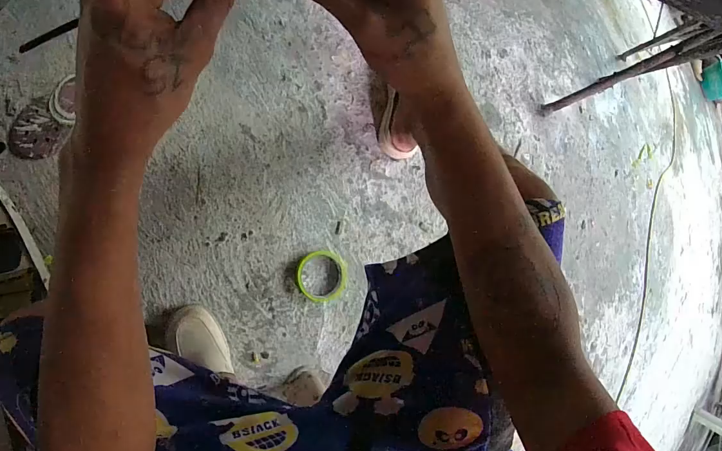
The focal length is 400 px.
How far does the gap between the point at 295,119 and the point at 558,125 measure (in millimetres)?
811

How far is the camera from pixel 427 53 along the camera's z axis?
0.702 ft

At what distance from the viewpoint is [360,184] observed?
30.14 inches

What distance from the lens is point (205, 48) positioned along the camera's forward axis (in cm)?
17.6

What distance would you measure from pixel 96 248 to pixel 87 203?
0.024 m

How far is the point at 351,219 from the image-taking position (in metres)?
0.753

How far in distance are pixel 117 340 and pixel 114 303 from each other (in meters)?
0.022

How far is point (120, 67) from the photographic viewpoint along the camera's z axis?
144 mm

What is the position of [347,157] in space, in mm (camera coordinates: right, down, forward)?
(-25, -131, 757)

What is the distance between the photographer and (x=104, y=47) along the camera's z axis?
13.6cm

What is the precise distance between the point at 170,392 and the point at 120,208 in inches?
7.64

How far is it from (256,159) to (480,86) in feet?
1.973

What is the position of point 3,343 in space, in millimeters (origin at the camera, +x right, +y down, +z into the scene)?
(-260, 97, 196)

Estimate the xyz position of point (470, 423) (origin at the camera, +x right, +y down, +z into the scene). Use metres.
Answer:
(0.129, 0.210, 0.377)

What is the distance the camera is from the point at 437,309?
372 millimetres

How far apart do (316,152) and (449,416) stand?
51.9 centimetres

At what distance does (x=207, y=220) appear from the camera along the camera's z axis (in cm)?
65.2

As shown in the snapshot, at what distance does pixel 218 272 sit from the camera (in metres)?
0.657
